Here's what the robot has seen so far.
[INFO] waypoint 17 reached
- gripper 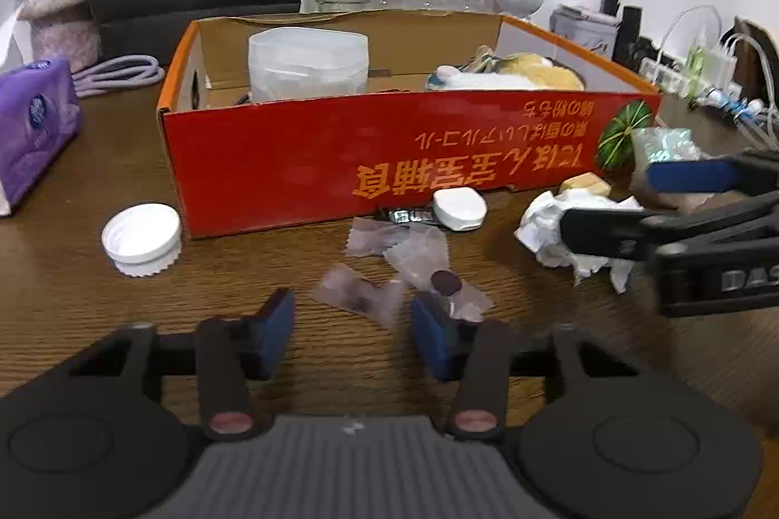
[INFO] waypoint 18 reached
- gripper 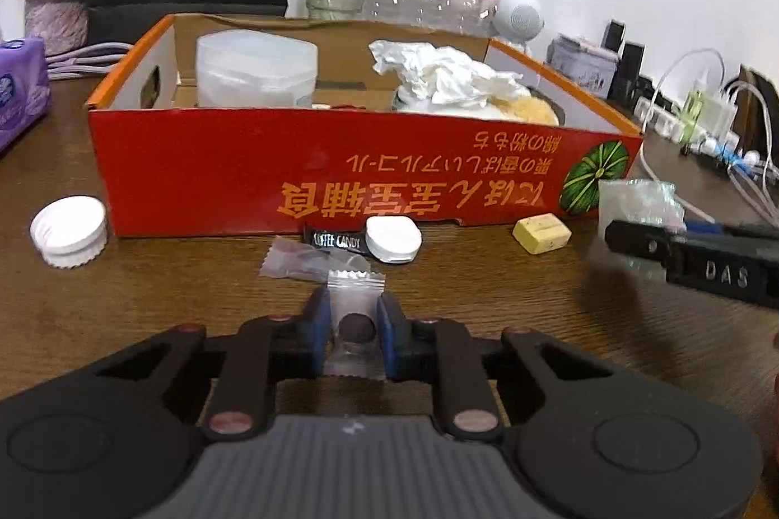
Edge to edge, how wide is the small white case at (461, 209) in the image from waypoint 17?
0.030 metres.
